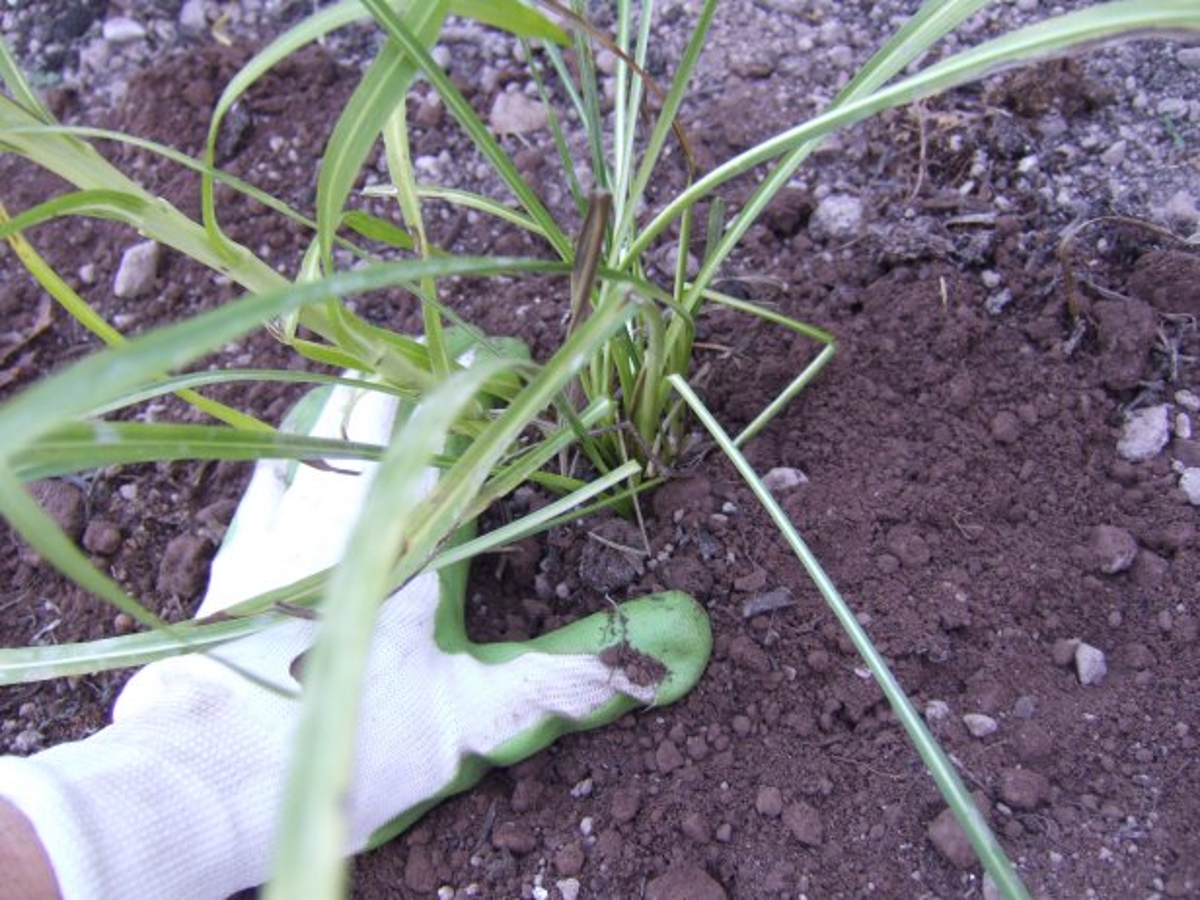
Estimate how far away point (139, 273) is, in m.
0.411
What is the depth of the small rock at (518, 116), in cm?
43.4
